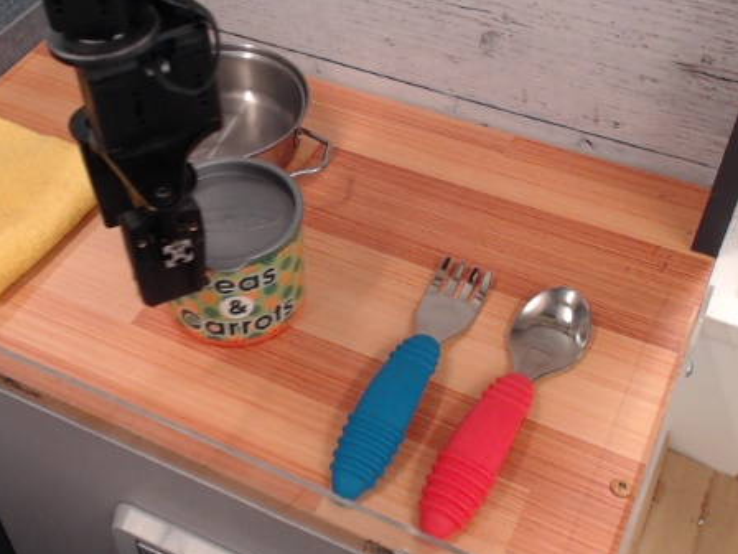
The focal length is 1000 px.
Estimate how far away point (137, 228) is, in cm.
36.0
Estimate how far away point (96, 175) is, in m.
0.423
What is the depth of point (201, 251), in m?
0.378
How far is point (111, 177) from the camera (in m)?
0.427
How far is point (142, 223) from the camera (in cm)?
36.1
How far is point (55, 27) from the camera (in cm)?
34.2
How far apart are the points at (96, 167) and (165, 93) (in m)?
0.073
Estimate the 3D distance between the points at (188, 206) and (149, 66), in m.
0.052
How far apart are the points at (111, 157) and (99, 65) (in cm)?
4.1
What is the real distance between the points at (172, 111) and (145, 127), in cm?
1.1
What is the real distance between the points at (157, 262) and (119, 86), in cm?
6.6
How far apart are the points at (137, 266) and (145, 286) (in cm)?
1.3
